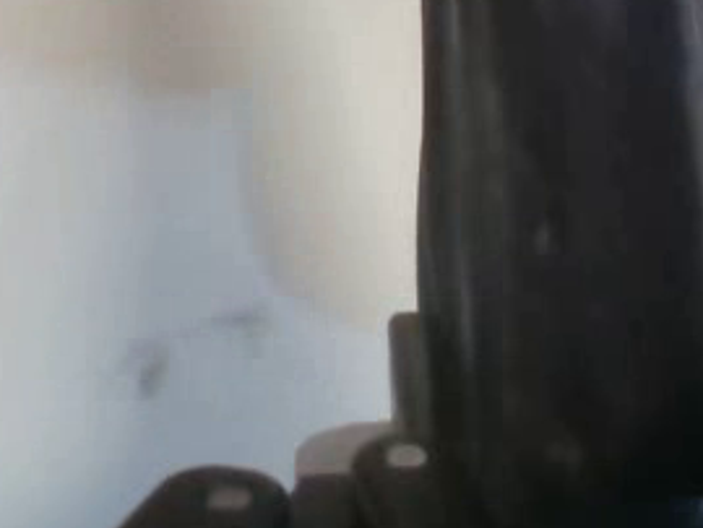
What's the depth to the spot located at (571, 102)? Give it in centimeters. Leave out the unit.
16.4
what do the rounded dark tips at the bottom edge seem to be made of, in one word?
plastic
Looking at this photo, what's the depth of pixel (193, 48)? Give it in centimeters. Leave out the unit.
30.3
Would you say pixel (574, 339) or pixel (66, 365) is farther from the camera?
pixel (66, 365)
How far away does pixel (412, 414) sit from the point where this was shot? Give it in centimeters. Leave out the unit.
17.2
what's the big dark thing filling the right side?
it's a tall, blackish shape with a slight sheen, but it's too close and blurry to say what it is.
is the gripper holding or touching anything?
it's hard to tell, since nothing is clearly held between the fingers in this view.
